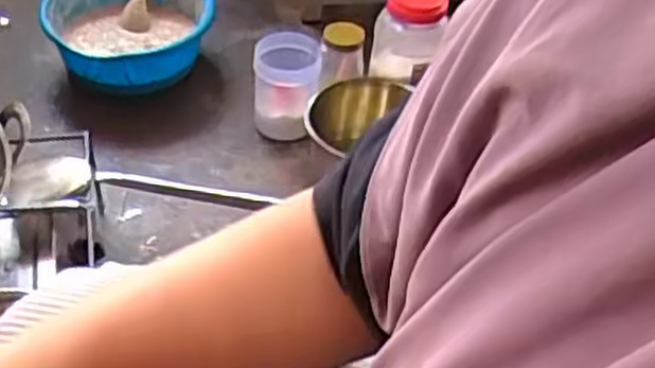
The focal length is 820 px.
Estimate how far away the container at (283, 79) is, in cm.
125.1
